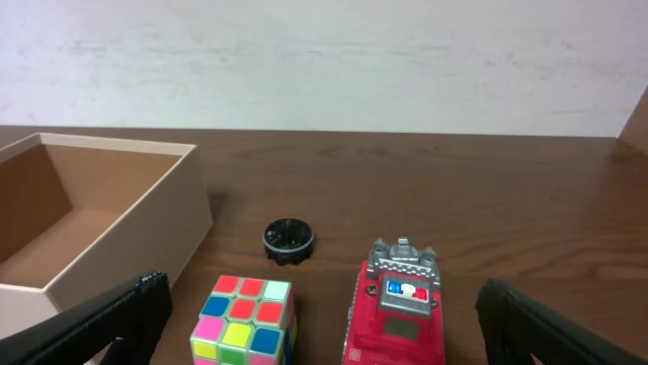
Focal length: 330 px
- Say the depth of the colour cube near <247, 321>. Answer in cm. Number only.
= 21.0
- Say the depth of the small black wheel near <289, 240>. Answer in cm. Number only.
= 33.9
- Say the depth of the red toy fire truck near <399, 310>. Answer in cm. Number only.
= 19.9
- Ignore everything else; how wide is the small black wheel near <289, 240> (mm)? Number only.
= 51
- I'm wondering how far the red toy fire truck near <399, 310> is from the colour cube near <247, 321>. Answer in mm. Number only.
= 96
